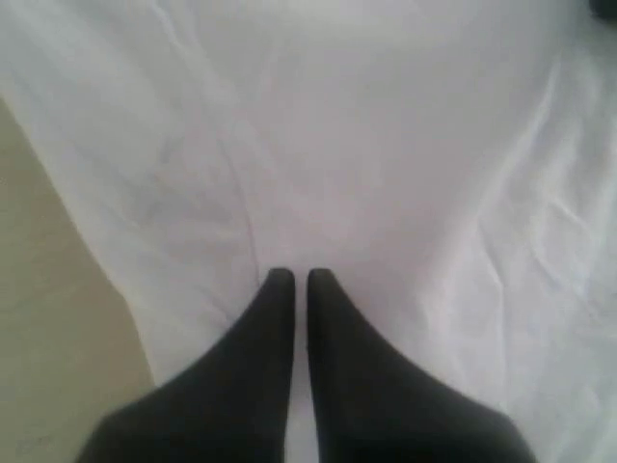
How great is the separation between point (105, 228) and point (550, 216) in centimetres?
17.9

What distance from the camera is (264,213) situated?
6.46 inches

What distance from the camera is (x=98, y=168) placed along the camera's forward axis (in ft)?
0.47

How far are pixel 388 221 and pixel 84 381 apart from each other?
0.12 m

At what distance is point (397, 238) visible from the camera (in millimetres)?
182

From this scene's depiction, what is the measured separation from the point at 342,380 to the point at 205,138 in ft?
0.33

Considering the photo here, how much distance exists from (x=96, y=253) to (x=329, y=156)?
8.2cm

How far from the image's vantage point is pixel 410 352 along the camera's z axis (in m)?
0.19

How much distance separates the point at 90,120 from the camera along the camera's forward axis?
0.14 metres

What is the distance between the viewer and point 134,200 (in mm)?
149

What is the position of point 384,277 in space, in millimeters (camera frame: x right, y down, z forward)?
(30, 26, 182)

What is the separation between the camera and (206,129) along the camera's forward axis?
0.15 meters

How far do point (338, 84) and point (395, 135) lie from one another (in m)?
0.03

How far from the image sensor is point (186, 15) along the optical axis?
14.8 cm

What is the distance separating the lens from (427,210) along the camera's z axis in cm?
18.5

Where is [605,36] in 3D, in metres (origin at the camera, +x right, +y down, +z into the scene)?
(0.129, -0.075, 0.207)

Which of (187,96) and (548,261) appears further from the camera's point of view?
(548,261)

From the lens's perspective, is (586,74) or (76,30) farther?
(586,74)

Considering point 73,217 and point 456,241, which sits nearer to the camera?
point 73,217

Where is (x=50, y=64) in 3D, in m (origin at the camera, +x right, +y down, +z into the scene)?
(-0.072, -0.041, 0.135)

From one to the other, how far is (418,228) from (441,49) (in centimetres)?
6.8
